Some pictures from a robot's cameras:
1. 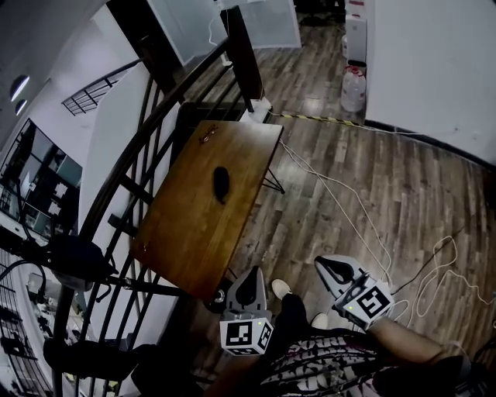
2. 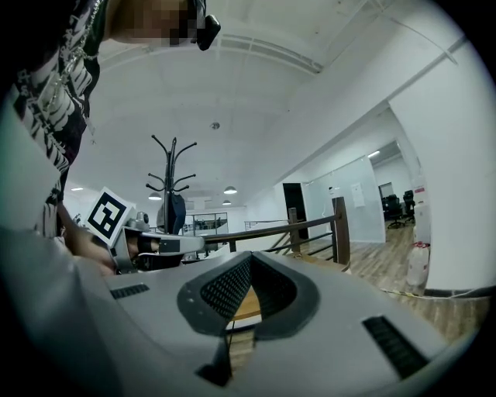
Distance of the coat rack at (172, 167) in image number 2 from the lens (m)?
0.67
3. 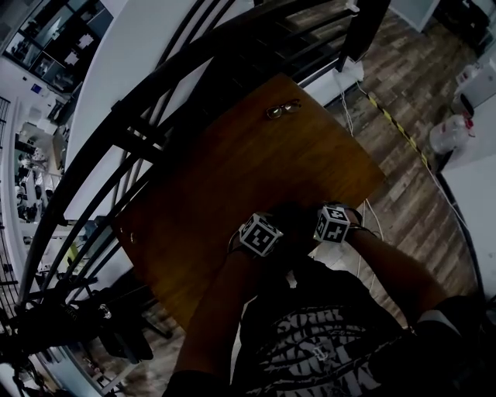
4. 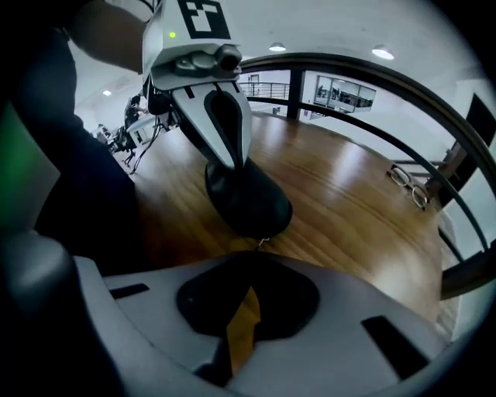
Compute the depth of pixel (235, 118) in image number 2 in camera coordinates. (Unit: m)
2.71
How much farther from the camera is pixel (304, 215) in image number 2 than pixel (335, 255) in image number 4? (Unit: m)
4.30
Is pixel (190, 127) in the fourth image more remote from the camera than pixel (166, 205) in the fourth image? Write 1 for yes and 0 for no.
0
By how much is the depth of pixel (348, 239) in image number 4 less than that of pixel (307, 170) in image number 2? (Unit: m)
4.44
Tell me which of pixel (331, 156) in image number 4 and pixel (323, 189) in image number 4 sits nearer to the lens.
pixel (323, 189) in image number 4
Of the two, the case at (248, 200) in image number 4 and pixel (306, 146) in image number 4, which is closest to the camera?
case at (248, 200) in image number 4
